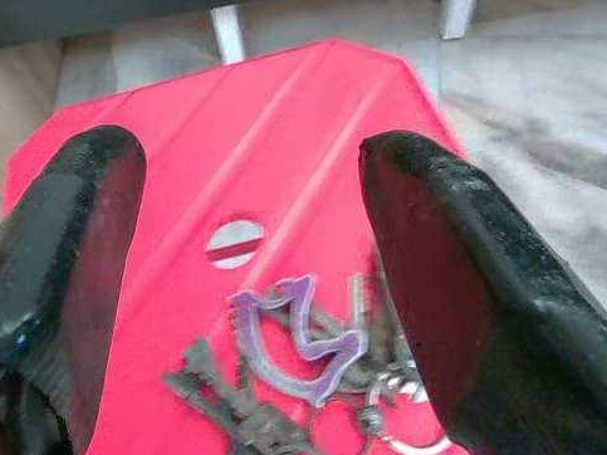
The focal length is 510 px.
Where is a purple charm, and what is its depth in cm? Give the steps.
Location: (248, 303)
Edge pixels: (259, 296), (337, 385)
Size in pixels = sqrt((337 - 259)^2 + (385 - 296)^2) = 118 px
Physical size: about 4.7 cm
Distance = focal length * physical size / size in pixels = 510 * 4.7 / 118 = 20.3 cm
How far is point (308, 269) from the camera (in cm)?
22.2
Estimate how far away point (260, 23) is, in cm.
100.8
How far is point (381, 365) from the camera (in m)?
0.189
